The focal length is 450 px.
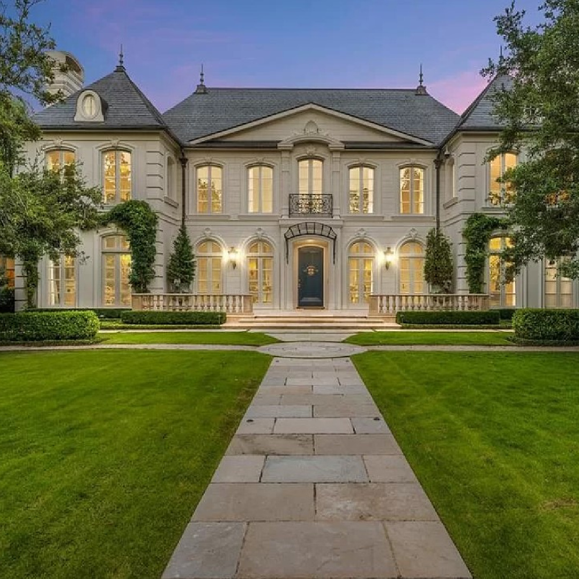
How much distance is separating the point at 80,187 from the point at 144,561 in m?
13.0

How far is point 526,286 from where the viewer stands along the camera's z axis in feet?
64.3

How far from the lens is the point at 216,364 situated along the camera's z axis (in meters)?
9.44

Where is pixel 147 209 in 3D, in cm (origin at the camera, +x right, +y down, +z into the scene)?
(-596, -334, 1898)

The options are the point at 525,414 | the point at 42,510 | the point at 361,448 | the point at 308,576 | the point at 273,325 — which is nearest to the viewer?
the point at 308,576

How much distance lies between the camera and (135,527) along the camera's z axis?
3080 mm

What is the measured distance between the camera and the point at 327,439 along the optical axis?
496cm

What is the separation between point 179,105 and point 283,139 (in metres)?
6.79

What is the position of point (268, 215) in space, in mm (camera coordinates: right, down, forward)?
(-987, -3526, 21672)

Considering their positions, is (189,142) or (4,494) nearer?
(4,494)

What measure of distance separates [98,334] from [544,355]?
12.9m

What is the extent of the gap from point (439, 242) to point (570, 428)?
16.5 metres

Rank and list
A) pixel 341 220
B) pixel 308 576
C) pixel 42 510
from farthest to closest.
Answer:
pixel 341 220
pixel 42 510
pixel 308 576

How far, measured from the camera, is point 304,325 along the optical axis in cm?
1716

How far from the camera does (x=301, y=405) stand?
6.40 m

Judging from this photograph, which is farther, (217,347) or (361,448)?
(217,347)

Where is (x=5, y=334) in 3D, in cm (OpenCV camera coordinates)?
(-853, 136, 1359)

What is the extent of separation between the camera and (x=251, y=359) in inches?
397

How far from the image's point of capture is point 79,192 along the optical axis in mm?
13523

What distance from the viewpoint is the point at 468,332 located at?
15.4 meters

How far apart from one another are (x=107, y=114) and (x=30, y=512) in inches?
780

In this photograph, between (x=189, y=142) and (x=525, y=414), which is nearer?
(x=525, y=414)

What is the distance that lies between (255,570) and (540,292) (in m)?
20.3
